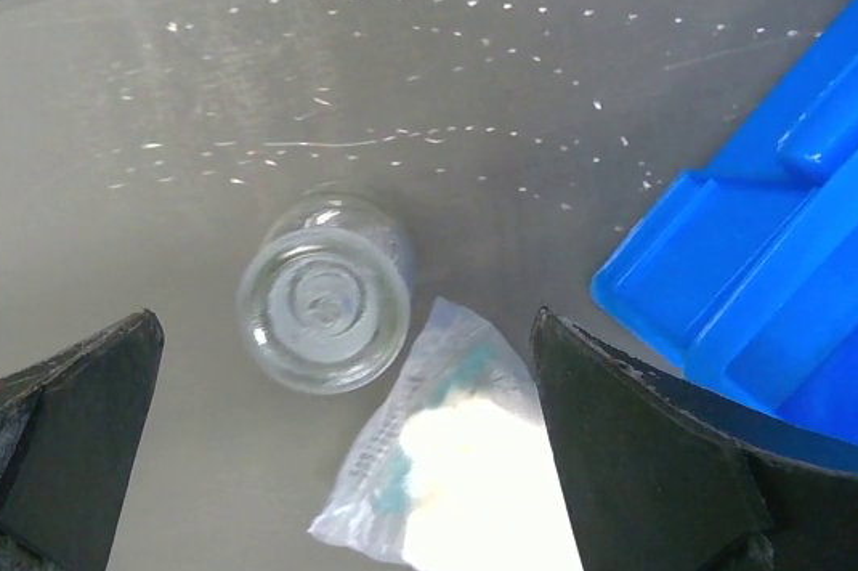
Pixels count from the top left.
If the camera rolled a full turn around its lens axis, which side of the image would the blue bin near (x=743, y=278) be on, left or right? Right.
After a left-right mirror of this image, would the part of the blue bin near (x=743, y=278) sit in the right or left half? Left.
